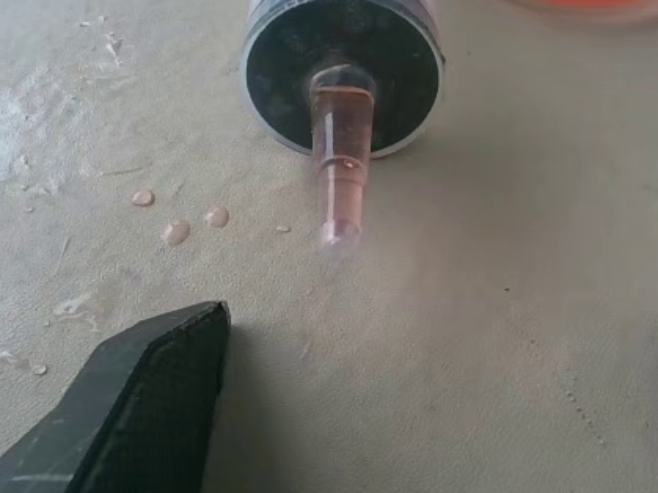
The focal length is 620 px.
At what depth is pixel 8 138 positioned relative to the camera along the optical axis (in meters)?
0.132

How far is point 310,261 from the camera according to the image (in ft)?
0.367

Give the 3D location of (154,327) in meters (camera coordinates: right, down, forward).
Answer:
(-0.023, 0.011, 0.084)

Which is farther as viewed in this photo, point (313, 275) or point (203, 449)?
point (313, 275)

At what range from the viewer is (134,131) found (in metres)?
0.132

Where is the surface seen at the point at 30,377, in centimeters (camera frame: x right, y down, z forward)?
(-4.6, 2.1, 10.0)

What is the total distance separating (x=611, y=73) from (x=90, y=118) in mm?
116

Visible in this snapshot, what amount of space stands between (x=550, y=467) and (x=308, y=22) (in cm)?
7.8

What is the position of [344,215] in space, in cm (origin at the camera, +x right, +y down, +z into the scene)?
(0.3, -0.5, 9.7)

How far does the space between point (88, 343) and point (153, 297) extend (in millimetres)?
13

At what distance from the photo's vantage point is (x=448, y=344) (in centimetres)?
10.0

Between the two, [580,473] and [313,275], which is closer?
[580,473]

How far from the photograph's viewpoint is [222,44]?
149mm

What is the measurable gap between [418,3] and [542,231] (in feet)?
0.150

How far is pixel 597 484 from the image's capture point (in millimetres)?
86

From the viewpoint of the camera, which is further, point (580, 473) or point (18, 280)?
point (18, 280)

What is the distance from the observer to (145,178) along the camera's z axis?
124 millimetres

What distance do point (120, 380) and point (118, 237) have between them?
0.164 feet

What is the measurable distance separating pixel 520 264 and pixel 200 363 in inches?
2.28

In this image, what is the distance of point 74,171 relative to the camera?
125 millimetres

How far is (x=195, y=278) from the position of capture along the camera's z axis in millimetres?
111
